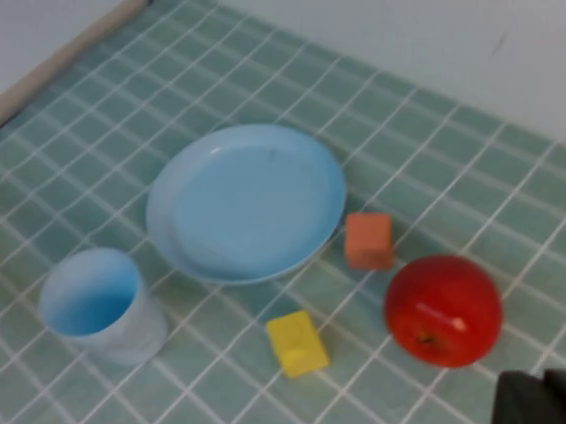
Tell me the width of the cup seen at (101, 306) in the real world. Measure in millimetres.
I'd put it at 101 millimetres.

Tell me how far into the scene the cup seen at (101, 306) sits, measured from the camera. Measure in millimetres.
488 millimetres.

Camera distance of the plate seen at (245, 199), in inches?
Looks like 22.3 inches.

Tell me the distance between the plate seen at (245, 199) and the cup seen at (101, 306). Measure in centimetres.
Roughly 16.4 centimetres in a straight line.

